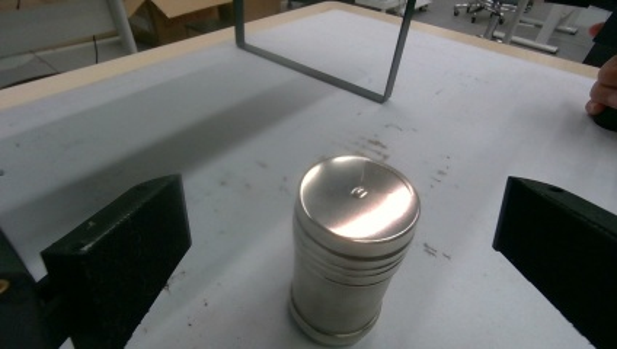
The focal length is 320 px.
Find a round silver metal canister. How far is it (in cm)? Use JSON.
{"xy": [357, 211], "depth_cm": 9.6}
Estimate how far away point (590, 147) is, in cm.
27.4
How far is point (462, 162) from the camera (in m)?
0.247
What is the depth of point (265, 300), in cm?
15.6
